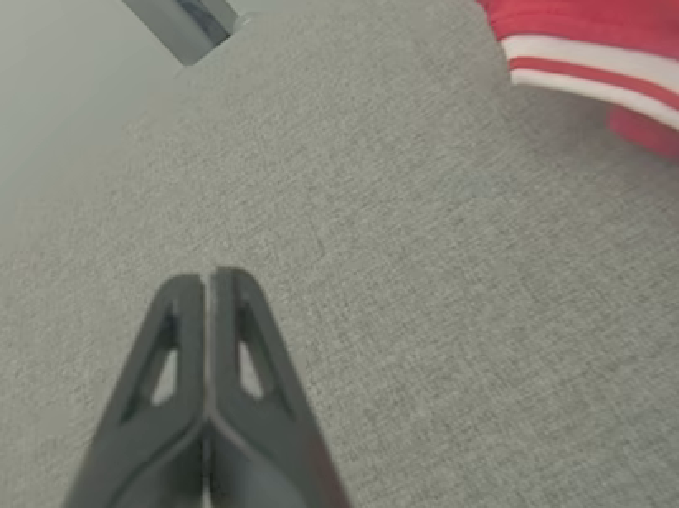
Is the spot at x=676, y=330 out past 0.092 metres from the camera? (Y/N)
Y.
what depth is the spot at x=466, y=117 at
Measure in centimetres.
Somewhere near 28.7 centimetres.
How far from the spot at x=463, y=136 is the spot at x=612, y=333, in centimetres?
9.3 centimetres
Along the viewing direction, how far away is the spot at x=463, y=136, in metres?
0.282 metres.
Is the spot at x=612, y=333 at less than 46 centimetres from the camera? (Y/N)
Y.
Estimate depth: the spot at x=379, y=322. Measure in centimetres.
Around 25.2 centimetres.
